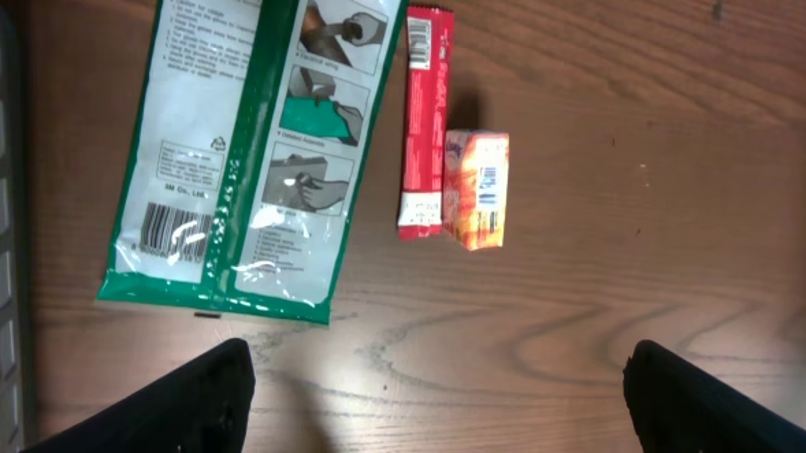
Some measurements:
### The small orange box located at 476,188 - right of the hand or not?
yes

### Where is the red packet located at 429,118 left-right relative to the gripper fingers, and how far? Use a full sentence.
Relative to the jaws, the side-to-side position of the red packet located at 429,118 is 0.5 centimetres to the left.

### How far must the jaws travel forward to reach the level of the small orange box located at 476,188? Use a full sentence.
Moving straight along its axis, the tool tip reaches the level of the small orange box located at 476,188 after 18.5 centimetres.

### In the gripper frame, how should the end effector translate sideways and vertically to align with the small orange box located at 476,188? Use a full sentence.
The in-plane displacement from the gripper axis to the small orange box located at 476,188 amounts to 2.6 centimetres to the right and 4.0 centimetres down.

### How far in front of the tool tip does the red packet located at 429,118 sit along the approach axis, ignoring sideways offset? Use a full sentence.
Counting only the direction the gripper points, the red packet located at 429,118 is ahead of the jaw tips by 22.8 centimetres.

